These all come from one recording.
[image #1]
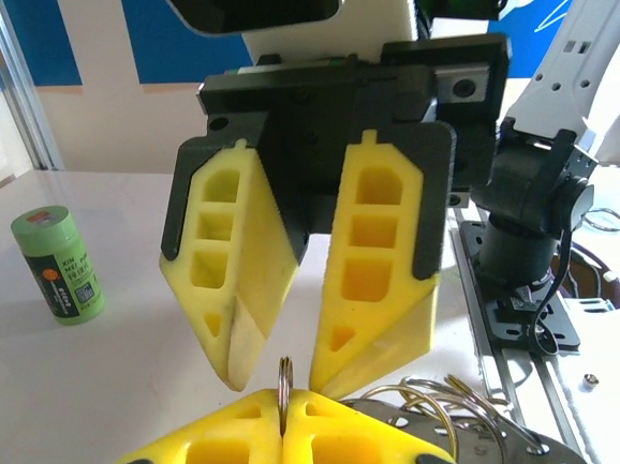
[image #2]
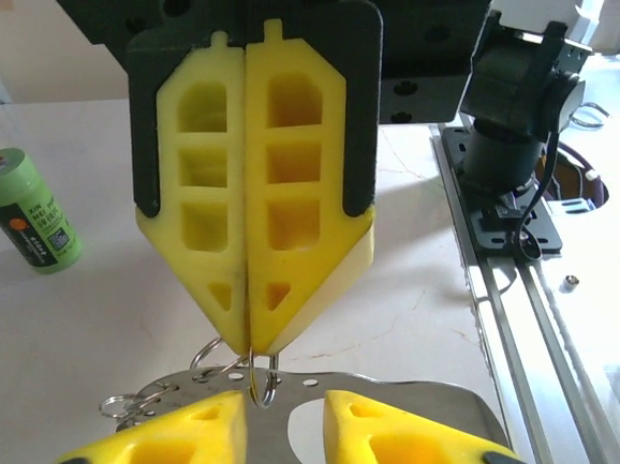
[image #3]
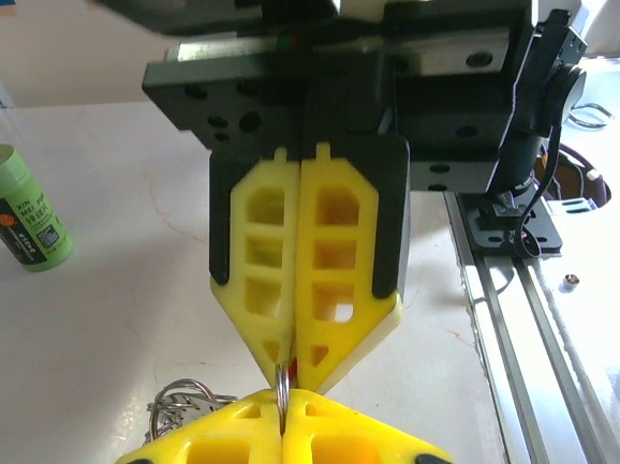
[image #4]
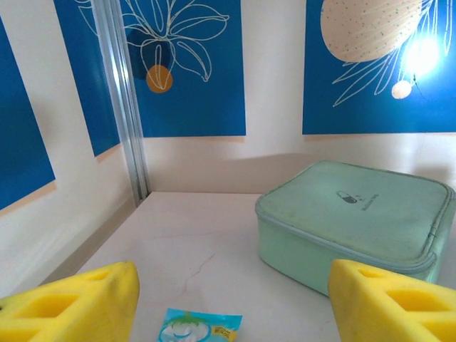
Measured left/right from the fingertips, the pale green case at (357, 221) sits 16.4 cm to the right.
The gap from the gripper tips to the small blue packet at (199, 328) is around 26.2 cm.
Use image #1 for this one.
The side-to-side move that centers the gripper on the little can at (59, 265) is 19.7 cm to the left.
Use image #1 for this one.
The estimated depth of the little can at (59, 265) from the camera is 37.2 cm.
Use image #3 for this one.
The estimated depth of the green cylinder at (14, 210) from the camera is 34.4 cm.
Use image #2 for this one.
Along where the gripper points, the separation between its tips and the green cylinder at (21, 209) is 25.6 cm.
